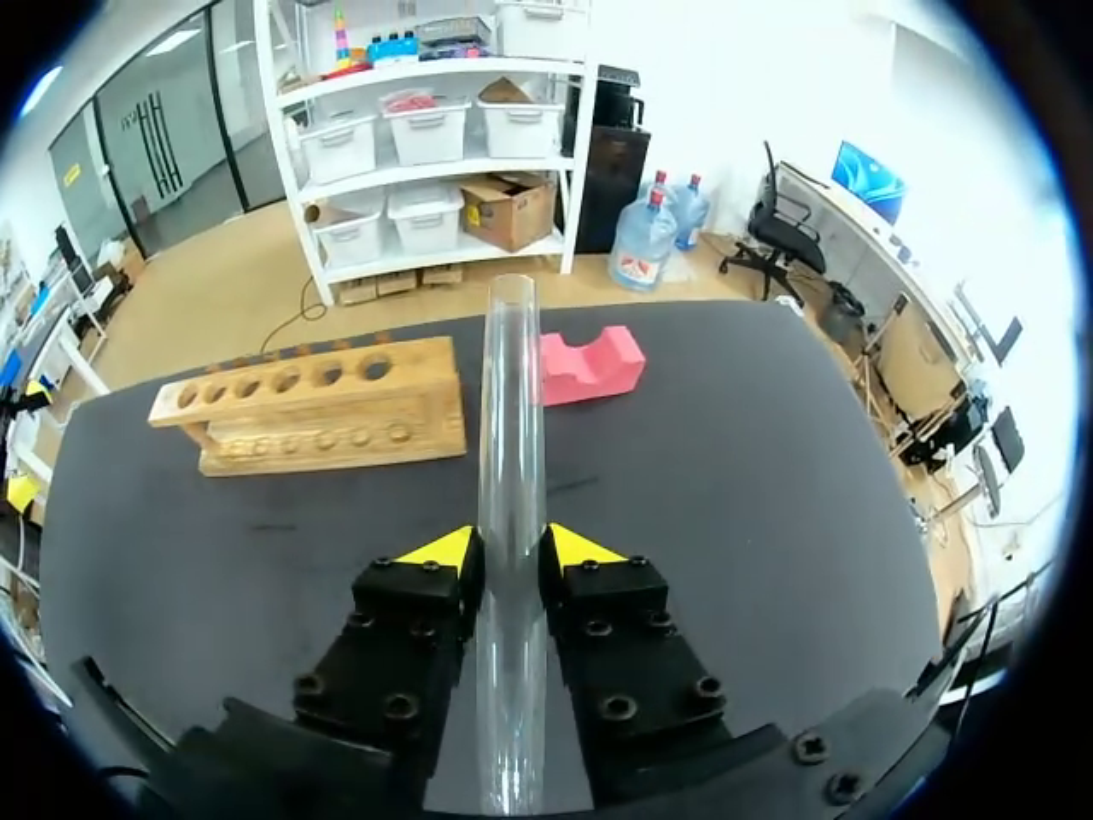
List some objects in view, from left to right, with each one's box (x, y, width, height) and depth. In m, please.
1. wooden test tube rack: [149, 337, 317, 140]; 0.226 m
2. white plastic bin: [301, 113, 75, 71]; 0.920 m
3. white metal shelf: [301, 144, 273, 59]; 1.110 m
4. white plastic bin: [314, 195, 70, 73]; 1.256 m
5. white metal shelf: [321, 226, 243, 59]; 1.445 m
6. cardboard box: [338, 277, 41, 29]; 1.470 m
7. cardboard box: [374, 270, 44, 27]; 1.493 m
8. white plastic bin: [383, 99, 87, 67]; 0.981 m
9. white plastic bin: [388, 183, 75, 72]; 1.261 m
10. cardboard box: [459, 173, 98, 80]; 1.287 m
11. white plastic bin: [476, 101, 89, 56]; 1.029 m
12. pink plastic holder: [540, 326, 106, 81]; 0.276 m
13. large water bottle: [608, 188, 70, 102]; 1.433 m
14. large water bottle: [671, 174, 39, 77]; 1.640 m
15. black office chair: [719, 142, 108, 164]; 1.384 m

